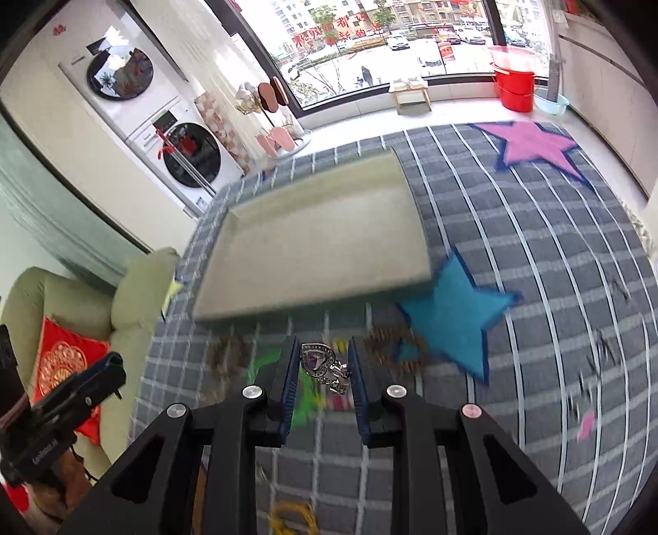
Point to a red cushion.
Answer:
(61, 366)

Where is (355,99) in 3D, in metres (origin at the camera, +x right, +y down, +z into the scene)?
(0.260, -1.393, 1.571)

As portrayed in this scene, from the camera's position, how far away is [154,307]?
587mm

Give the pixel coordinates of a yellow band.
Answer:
(293, 514)

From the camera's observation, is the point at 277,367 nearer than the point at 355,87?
Yes

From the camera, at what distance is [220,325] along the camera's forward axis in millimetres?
297

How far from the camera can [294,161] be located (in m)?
0.448

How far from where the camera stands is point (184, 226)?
3.524 ft

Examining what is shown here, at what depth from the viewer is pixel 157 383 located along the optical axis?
1.030 ft

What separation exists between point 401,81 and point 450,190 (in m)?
1.609

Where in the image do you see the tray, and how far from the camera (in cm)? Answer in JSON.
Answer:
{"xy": [316, 243], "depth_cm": 30.8}

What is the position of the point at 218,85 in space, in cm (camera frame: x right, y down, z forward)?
(-76.7, -145.4, 134.4)

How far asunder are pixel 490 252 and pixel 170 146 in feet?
4.489

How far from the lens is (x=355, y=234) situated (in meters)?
0.289

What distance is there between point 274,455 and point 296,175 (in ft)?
1.372

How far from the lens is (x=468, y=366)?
0.171 metres

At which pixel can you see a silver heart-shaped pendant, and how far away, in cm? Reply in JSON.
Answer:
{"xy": [319, 360], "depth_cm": 12.7}

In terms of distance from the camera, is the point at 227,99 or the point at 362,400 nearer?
the point at 362,400

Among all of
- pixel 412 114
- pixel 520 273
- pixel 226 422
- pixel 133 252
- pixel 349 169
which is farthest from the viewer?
pixel 412 114

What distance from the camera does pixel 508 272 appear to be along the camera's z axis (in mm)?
191

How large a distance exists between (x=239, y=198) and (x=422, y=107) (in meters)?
1.651
